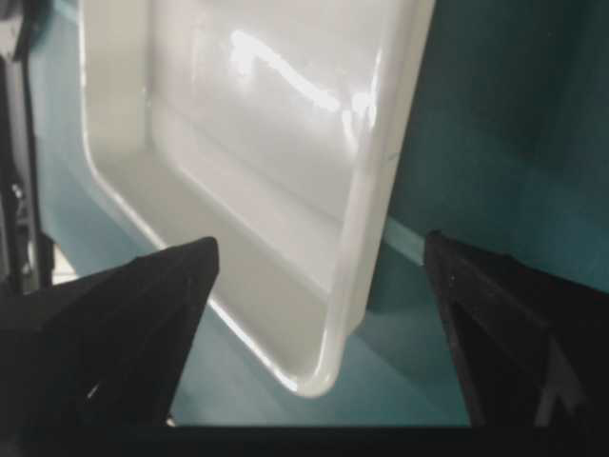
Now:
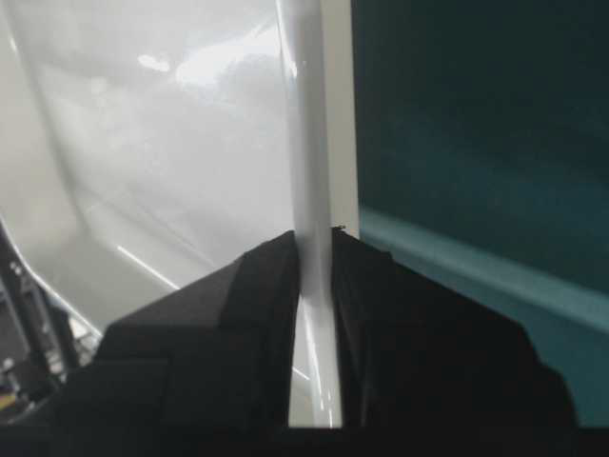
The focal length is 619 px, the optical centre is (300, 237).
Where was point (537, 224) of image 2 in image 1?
[451, 211]
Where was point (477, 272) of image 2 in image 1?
[398, 247]
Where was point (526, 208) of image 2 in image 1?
[445, 195]
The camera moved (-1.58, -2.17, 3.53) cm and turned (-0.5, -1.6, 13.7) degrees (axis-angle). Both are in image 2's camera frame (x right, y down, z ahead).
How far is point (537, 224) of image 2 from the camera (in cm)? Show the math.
In image 1: (451, 211)
Lens distortion: small
Without the rotation = (451, 211) rotated by (0.5, 1.6, -13.7) degrees = (458, 168)
Parallax in x = 458 − 537 = -79 px
Pixels from centre = 458 − 300 = 158 px
Depth = (focal length × move right − pixels from centre × move ahead) ÷ parallax = (619 × (-1.58) − 158 × 3.53) ÷ (-79) = (-978.02 − 557.74) ÷ (-79) = -1535.76 ÷ (-79) = 19.4 cm
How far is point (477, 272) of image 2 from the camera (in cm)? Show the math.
In image 1: (398, 247)
Lens distortion: small
Without the rotation = (398, 247) rotated by (0.5, 1.6, -13.7) degrees = (415, 216)
Parallax in x = 415 − 477 = -62 px
Pixels from centre = 415 − 300 = 115 px
Depth = (focal length × move right − pixels from centre × move ahead) ÷ parallax = (619 × (-1.58) − 115 × 3.53) ÷ (-62) = (-978.02 − 405.95) ÷ (-62) = -1383.97 ÷ (-62) = 22.3 cm
